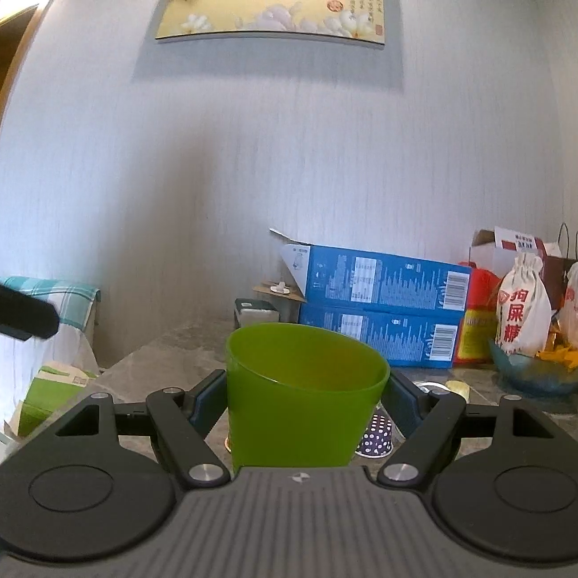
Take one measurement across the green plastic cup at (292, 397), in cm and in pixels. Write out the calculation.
Physical size: about 5.6 cm
Edge pixels: (227, 398), (380, 397)
Size in pixels = sqrt((380 - 227)^2 + (398 - 397)^2) = 153 px
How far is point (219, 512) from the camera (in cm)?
4.5
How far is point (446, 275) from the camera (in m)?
0.580
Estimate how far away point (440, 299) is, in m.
0.585
